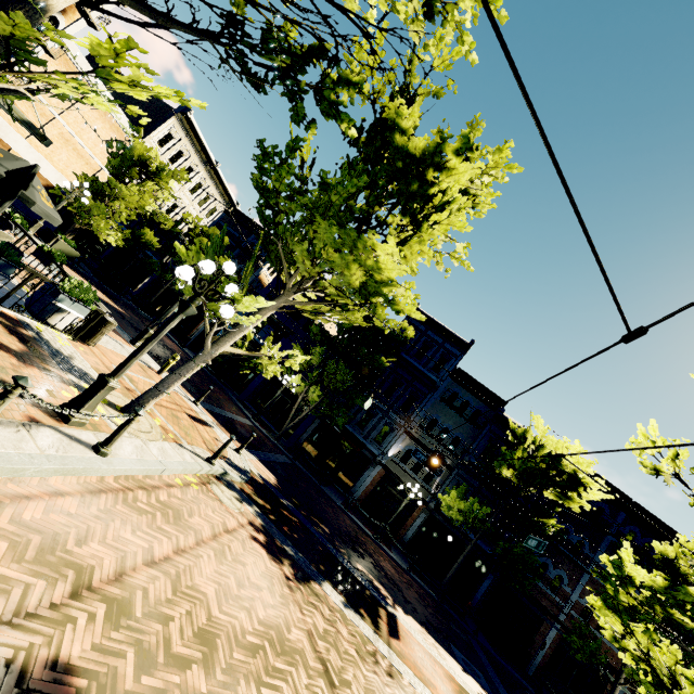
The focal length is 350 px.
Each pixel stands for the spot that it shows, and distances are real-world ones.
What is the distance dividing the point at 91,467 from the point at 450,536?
22.0 m

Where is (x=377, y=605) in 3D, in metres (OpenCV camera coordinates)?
(0.89, 7.42, 9.96)

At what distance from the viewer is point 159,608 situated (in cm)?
399

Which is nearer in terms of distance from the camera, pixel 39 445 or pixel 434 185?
pixel 39 445

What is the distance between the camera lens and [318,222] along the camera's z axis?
258 inches

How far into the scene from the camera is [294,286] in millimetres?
8234

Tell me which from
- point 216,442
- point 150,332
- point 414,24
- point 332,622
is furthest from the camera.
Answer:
point 150,332

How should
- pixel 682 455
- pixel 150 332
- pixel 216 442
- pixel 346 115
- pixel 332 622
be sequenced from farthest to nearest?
1. pixel 150 332
2. pixel 216 442
3. pixel 682 455
4. pixel 332 622
5. pixel 346 115

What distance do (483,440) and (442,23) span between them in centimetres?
2364

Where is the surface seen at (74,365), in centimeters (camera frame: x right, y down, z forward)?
(-596, 41, 758)

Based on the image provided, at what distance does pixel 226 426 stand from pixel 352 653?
999 cm

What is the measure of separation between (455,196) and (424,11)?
268 cm

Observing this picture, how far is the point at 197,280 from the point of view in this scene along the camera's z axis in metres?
5.93

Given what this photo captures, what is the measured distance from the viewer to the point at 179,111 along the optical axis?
2681 cm

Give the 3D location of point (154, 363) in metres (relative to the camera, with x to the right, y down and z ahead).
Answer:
(-7.64, 0.67, 13.77)

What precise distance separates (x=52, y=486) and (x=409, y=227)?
24.2 ft

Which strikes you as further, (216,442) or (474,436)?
(474,436)

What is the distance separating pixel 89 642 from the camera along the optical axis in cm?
308

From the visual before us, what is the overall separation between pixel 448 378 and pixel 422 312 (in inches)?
216

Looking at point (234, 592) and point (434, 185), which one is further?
point (434, 185)

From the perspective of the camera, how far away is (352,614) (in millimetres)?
8062

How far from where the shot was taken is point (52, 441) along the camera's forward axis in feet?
15.8

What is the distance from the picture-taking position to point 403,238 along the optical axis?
7445 millimetres
